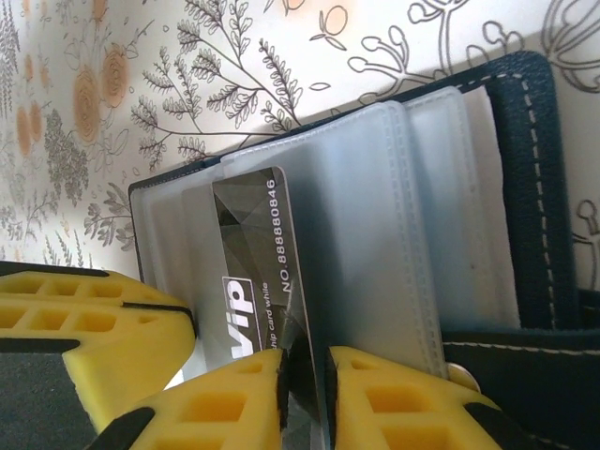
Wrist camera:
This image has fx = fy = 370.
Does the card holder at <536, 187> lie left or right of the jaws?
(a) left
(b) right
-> b
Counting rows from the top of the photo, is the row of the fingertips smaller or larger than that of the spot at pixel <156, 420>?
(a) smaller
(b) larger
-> a
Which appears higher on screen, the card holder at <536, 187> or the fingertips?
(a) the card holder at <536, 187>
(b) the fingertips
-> a
